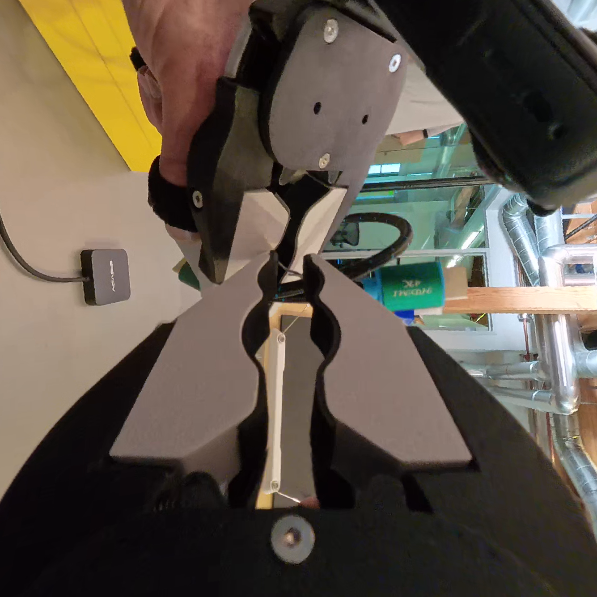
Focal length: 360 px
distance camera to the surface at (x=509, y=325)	157.4 in.
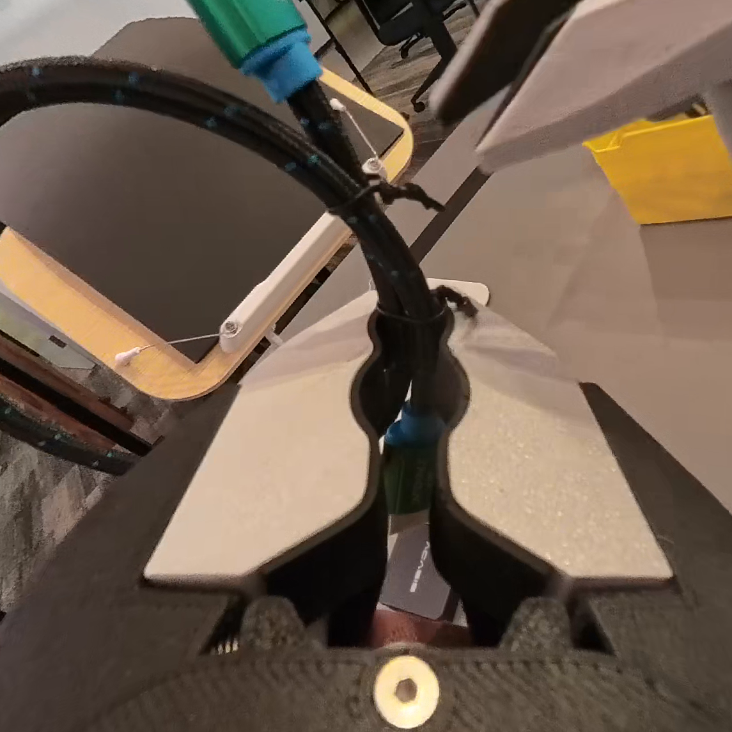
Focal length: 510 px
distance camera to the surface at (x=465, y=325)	4.2 in.
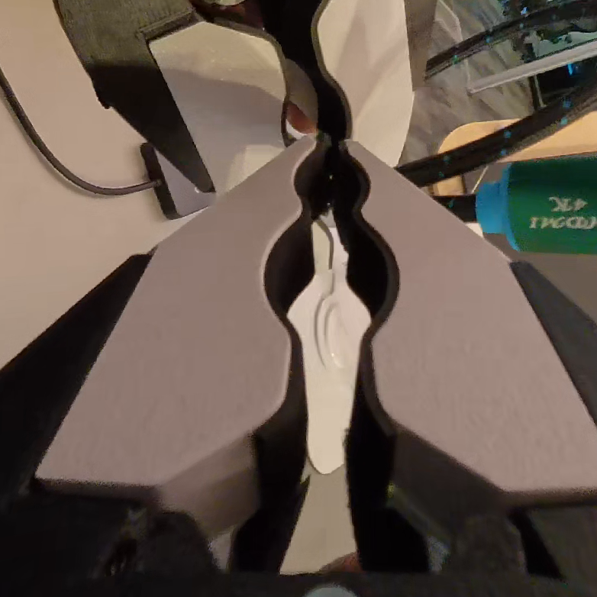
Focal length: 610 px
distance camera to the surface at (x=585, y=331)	3.3 in.
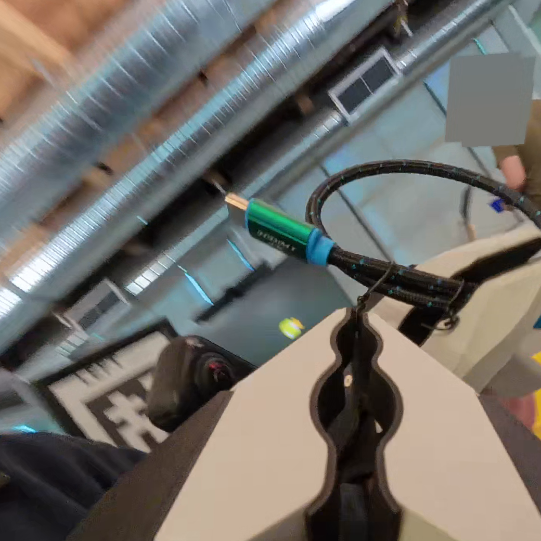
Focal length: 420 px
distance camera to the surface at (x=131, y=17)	110.8 in.
